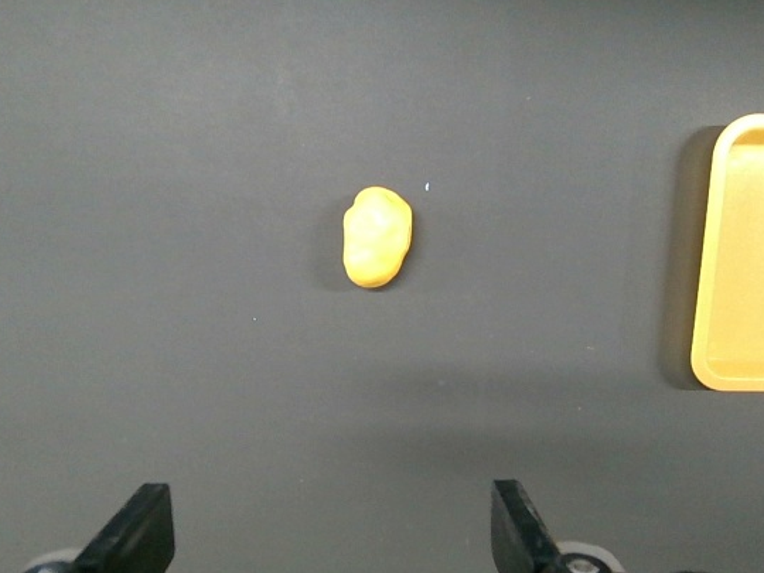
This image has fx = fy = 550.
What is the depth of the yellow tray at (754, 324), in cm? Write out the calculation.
Real size ~ 26.4 cm
Edges: (754, 115), (754, 389)
Size in the image = 389 - 115 = 274 px
Depth = focal length * real size / size in the image = 550 * 26.4 / 274 = 53.0 cm
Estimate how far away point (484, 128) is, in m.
0.53
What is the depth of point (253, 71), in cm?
51.9
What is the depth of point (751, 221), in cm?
53.1
